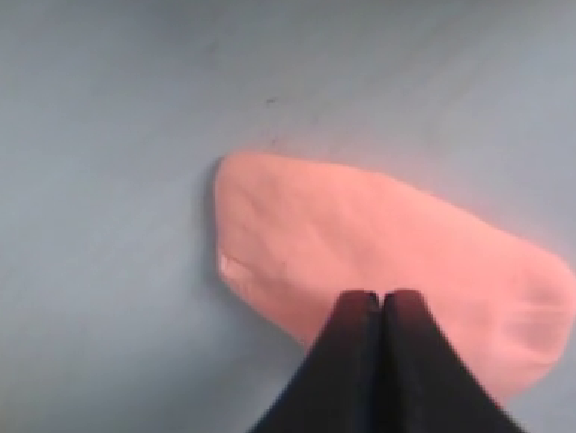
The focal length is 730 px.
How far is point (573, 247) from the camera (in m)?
0.141
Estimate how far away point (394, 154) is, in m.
0.140
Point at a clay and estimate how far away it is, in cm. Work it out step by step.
Position in the image: (308, 230)
Edge pixels: (217, 222), (571, 325)
Apparent size = √((571 − 217)² + (325 − 222)²) = 369 px
Actual size ≈ 7.0 cm
Distance = focal length × actual size ÷ apparent size = 730 × 7.0 ÷ 369 = 13.8 cm
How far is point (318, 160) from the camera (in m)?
0.143
